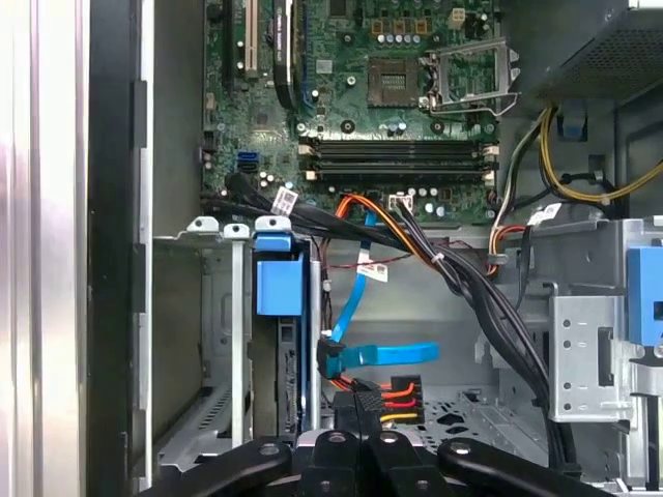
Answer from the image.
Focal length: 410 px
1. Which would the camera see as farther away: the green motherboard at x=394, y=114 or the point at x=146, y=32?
the green motherboard at x=394, y=114
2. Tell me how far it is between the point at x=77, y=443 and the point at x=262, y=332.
10.9 in
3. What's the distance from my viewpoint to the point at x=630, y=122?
13.3 in
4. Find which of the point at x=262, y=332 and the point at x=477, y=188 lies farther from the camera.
the point at x=477, y=188
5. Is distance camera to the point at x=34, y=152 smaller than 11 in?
nope
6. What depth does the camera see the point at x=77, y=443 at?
14.1 in
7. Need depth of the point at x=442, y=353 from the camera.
14.1 in
